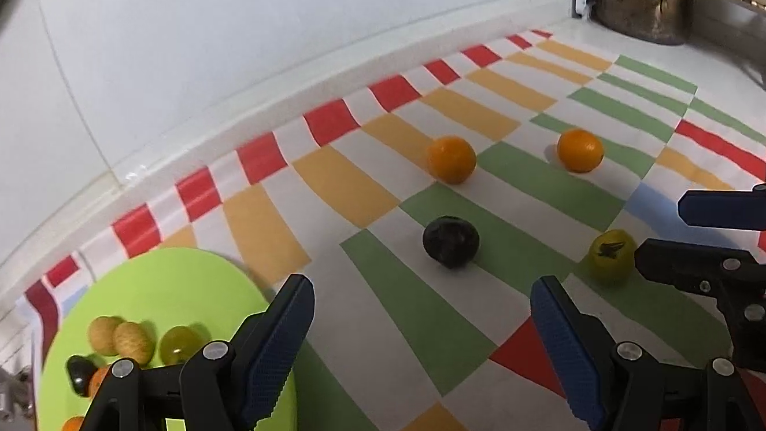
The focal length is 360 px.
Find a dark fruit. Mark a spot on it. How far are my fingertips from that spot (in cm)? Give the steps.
Where the fingertips would meet: pixel (421, 279), depth ~ 13.1 cm
Dark fruit: pixel (450, 239), depth ~ 18.6 cm
Ahead = object depth - fingertip depth = 18.6 - 13.1 = 5.5 cm
Right of the fingertips ~ 1.5 cm
Down from the fingertips ~ -0.7 cm
Straight-line distance = sqrt(ahead**2 + right**2 + down**2) = sqrt(5.5**2 + 1.5**2 + (-0.7)**2) = 5.7 cm
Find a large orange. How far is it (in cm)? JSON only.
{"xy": [578, 147], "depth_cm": 23.4}
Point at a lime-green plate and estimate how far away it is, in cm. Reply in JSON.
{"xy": [164, 288], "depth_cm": 18.1}
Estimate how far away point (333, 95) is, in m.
0.33
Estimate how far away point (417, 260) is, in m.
0.20
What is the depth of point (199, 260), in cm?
18.9
